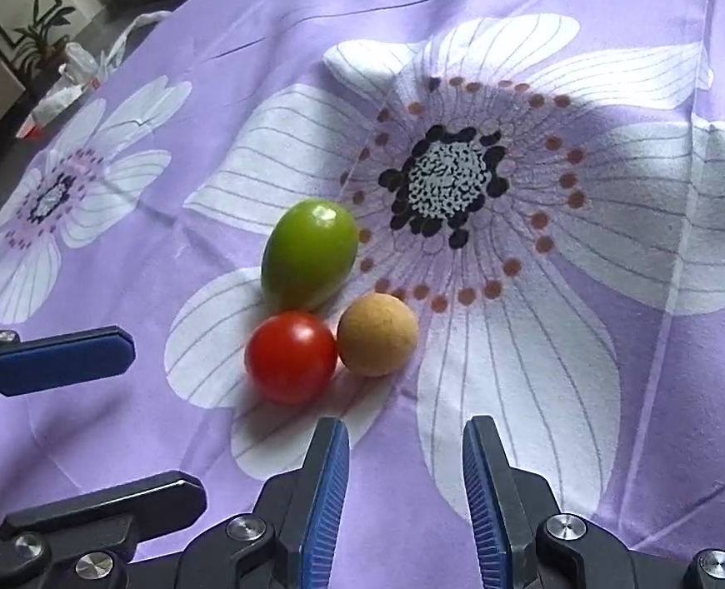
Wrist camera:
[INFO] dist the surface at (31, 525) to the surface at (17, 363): 0.075 m
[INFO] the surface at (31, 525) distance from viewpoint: 0.090 m
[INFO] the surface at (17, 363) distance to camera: 0.146 m
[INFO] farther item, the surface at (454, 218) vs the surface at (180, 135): The surface at (180, 135)
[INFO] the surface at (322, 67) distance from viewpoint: 0.234 m
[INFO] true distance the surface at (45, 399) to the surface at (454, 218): 0.185 m
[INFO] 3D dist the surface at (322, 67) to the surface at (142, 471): 0.195 m
